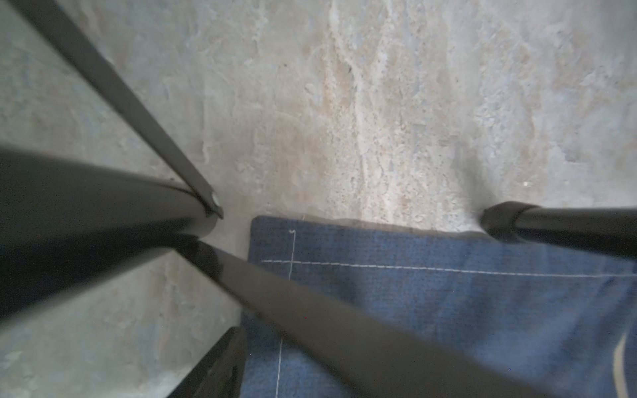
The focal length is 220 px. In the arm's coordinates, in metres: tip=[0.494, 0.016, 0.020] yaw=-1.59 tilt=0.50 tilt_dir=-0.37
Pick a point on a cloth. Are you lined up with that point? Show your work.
Cloth: at (534, 307)
Where the gripper would land: (310, 324)
Gap right in the image ≈ 0.118 m
Gap up in the image ≈ -0.001 m
Image right, in the arm's axes = (cos(yaw), sin(yaw)) = (cos(-1.59), sin(-1.59)) = (-0.019, -1.000)
Image up, in the arm's axes = (-sin(yaw), cos(yaw)) = (1.000, -0.019)
Move = gap right × image right + gap up × image up = 0.118 × (-0.019, -1.000) + (-0.001) × (1.000, -0.019) = (-0.003, -0.118) m
Target = tip + move = (0.494, 0.016) + (-0.003, -0.118) = (0.491, -0.102) m
Length of the move = √((-0.003)² + (-0.118)²) = 0.118 m
Lined up (within 0.02 m)? 0.118 ≥ 0.02, so no
